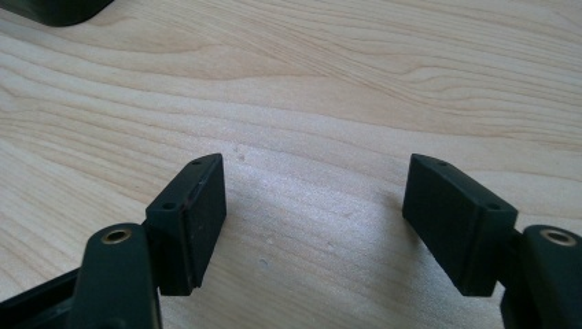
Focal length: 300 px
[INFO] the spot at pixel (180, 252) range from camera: 6.6 cm
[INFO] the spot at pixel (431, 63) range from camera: 13.9 cm
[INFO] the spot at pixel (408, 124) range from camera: 12.3 cm
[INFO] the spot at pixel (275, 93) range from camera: 13.1 cm
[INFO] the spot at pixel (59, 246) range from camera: 10.0 cm
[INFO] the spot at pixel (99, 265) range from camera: 5.4 cm
